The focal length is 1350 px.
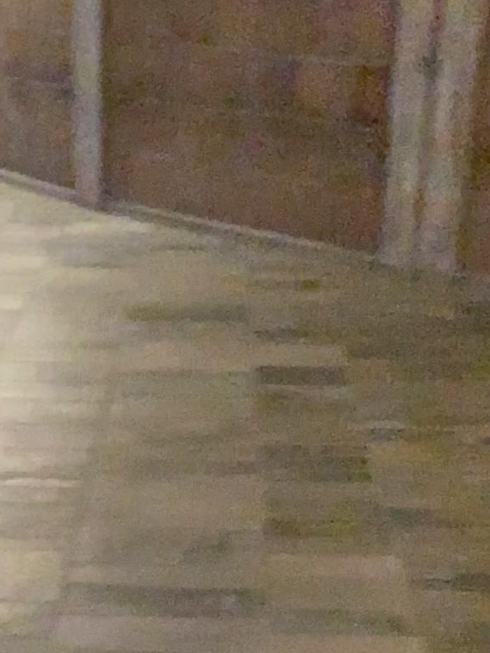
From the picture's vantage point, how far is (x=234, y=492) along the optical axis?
3404mm

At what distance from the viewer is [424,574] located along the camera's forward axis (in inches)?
118

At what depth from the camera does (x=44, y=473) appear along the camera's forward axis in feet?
11.4

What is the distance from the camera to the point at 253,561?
303cm

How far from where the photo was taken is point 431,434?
3821mm

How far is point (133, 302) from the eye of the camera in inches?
193

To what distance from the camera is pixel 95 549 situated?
10.0ft

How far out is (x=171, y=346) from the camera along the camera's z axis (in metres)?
4.51
